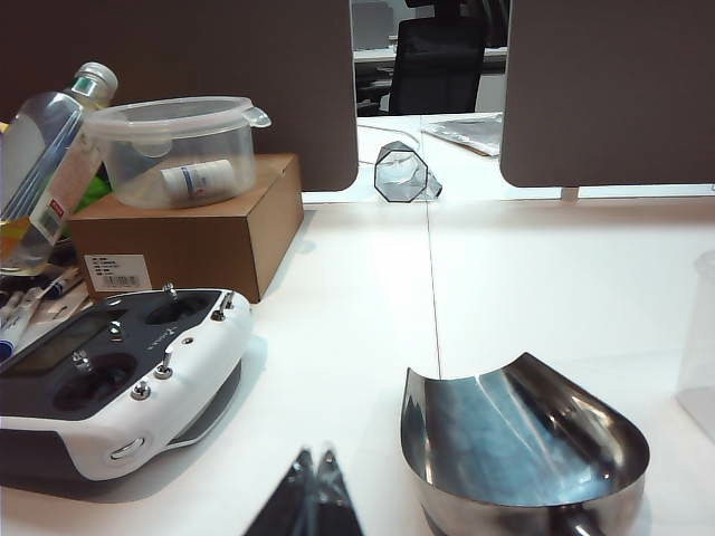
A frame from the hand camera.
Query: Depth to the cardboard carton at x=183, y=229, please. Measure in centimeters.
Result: 46.4
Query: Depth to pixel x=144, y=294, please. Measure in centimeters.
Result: 40.4
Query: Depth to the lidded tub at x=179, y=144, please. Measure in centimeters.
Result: 45.7
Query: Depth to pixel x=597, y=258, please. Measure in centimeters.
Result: 55.3
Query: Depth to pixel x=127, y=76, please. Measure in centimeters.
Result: 63.6
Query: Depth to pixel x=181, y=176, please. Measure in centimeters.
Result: 46.8
